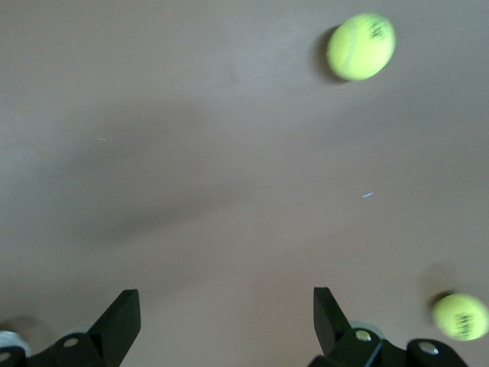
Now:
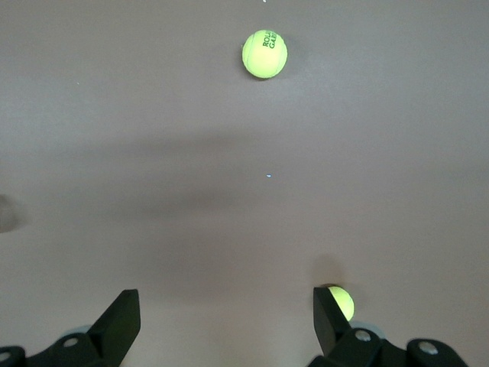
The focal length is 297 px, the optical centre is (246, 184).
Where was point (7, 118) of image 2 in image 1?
[10, 213]
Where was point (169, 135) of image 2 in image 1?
[243, 177]
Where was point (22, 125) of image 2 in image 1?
[35, 216]
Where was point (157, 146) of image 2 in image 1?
[229, 194]
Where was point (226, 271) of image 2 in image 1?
hidden
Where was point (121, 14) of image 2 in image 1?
[148, 28]
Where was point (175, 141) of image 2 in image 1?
[252, 182]
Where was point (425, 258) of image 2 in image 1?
out of view
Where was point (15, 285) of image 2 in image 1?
out of view
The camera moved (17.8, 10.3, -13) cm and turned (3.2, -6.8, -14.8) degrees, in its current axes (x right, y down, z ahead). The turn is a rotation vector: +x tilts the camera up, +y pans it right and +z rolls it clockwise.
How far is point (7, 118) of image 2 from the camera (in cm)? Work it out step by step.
Same point in image 1: (10, 213)
Lens distortion: small
Corrected for the turn = (10, 213) rotated by (-3.2, 6.8, 14.8) degrees = (61, 174)
Parallax in y = 174 - 118 = 56 px
Pixels from centre = 174 - 184 = -10 px
Depth = (focal length * move down - pixels from centre * move ahead) / parallax = (297 * 10.3 - (-10) * (-13)) / 56 = (3059.1 - 130) / 56 = 2929.1 / 56 = 52.3 cm
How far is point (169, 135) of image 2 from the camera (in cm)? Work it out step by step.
Same point in image 1: (243, 177)
Lens distortion: small
Corrected for the turn = (243, 177) rotated by (-3.2, 6.8, 14.8) degrees = (278, 197)
Parallax in x = 278 - 169 = 109 px
Pixels from centre = 278 - 246 = 32 px
Depth = (focal length * move right - pixels from centre * move ahead) / parallax = (297 * 17.8 - 32 * (-13)) / 109 = (5286.6 - (-416)) / 109 = 5702.6 / 109 = 52.3 cm
